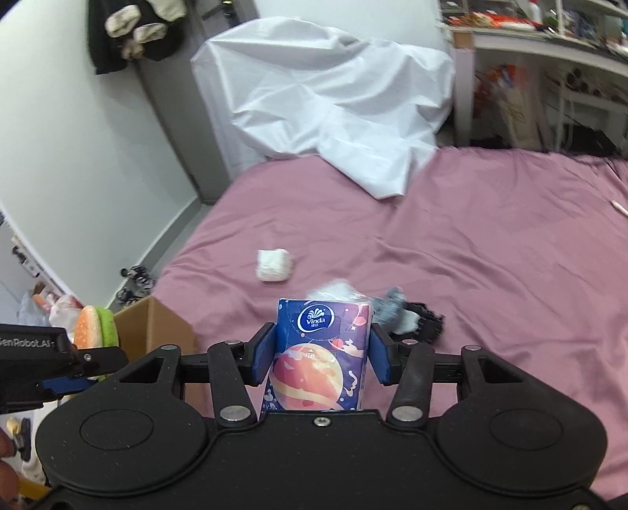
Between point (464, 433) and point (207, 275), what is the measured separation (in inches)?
16.61

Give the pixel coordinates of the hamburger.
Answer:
(94, 328)

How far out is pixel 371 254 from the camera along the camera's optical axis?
0.360m

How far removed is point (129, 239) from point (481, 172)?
1442mm

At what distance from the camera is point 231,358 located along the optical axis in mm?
83

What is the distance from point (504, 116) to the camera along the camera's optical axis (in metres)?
0.645

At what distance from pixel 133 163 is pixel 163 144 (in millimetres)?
221

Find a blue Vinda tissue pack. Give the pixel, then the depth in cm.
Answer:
(320, 353), 11.9 cm

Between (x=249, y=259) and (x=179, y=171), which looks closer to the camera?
(x=249, y=259)

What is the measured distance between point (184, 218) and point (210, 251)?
1217mm

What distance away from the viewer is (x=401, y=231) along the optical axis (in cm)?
36.6

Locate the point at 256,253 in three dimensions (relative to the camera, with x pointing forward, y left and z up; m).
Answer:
(0.430, 0.097, 0.008)

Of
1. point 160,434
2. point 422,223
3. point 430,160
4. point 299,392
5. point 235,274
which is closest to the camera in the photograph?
point 160,434

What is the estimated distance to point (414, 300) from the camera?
0.293 m

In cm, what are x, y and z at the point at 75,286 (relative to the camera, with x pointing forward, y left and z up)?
(94.5, 107.9, -12.0)

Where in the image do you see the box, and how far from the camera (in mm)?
[157, 330], 258 mm

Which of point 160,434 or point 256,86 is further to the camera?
point 256,86

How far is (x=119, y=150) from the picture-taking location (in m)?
1.091

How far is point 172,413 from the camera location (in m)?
0.052

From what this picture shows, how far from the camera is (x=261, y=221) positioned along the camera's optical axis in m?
0.480
